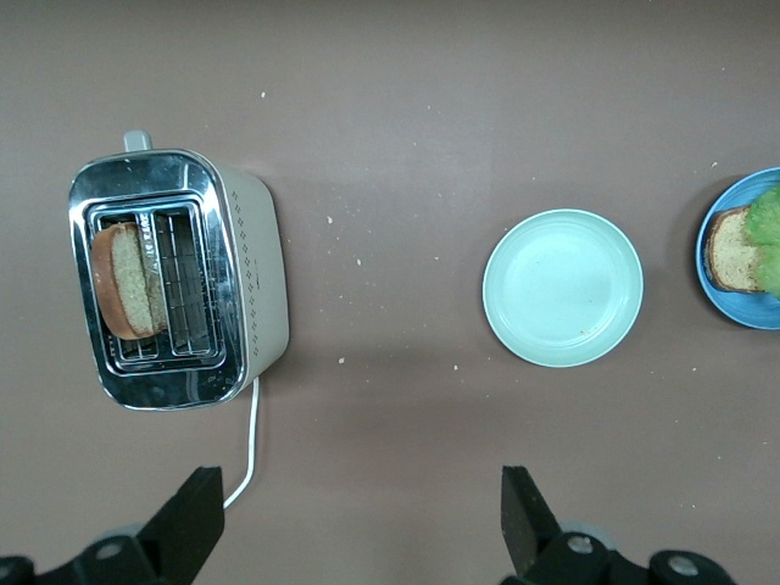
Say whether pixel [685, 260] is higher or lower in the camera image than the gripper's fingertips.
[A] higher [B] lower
A

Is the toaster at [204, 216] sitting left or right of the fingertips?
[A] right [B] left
B

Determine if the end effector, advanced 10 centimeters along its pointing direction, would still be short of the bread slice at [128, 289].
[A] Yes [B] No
A

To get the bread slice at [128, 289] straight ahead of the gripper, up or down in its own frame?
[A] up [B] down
A

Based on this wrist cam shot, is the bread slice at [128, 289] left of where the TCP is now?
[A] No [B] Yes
B

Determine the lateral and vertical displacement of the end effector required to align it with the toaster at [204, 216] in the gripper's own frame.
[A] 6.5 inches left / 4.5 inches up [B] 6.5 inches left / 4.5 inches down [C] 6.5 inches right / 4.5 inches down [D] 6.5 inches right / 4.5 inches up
A

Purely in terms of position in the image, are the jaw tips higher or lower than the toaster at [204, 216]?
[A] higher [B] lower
B

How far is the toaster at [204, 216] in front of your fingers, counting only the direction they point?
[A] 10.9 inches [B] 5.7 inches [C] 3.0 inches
A

